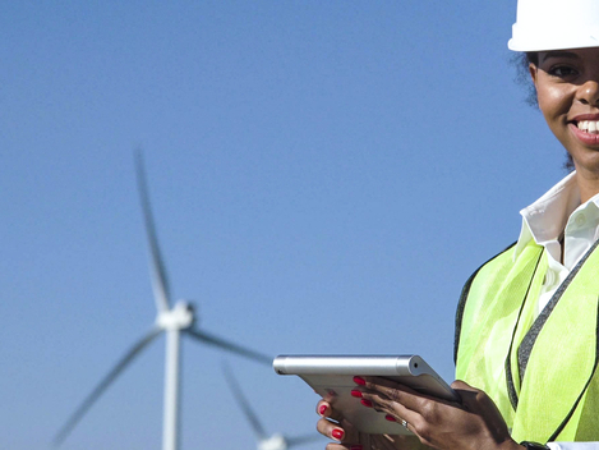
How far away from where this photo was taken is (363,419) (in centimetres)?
416

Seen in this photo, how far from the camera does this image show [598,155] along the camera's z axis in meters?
4.09

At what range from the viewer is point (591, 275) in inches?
149

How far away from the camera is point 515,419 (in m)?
3.82

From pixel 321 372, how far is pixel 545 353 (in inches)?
25.8

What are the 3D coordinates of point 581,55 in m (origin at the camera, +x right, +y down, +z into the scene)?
(0.88, -0.53, 4.03)

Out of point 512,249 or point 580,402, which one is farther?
point 512,249

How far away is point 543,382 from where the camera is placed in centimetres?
368

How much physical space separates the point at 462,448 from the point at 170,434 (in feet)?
92.8

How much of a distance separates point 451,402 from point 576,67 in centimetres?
120

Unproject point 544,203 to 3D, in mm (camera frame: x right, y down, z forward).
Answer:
(828, -71, 4357)

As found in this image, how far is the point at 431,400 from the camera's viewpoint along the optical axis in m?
3.51

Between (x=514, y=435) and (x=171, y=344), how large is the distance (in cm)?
2907

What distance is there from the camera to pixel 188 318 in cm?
3255

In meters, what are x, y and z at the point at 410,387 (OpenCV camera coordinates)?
(0.31, 0.45, 3.59)

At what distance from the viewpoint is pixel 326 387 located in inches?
157

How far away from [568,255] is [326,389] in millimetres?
886

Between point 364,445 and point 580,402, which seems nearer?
point 580,402

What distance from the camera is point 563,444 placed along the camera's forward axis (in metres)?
3.37

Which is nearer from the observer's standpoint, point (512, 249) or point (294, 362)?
point (294, 362)

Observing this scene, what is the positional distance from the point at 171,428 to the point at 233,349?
288 cm
